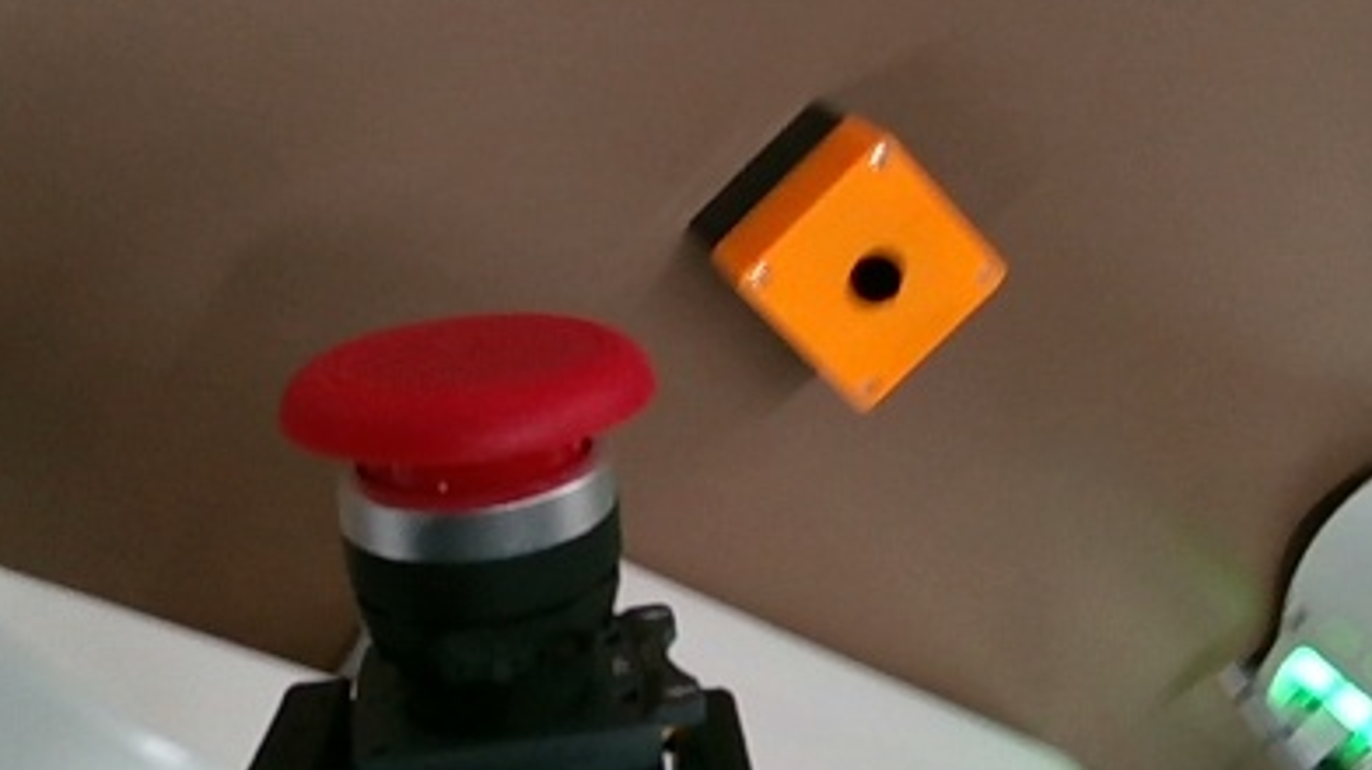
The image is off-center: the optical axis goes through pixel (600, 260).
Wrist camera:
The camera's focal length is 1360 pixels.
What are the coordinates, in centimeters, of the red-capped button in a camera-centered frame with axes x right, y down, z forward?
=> (-1.2, 1.5, 13.5)
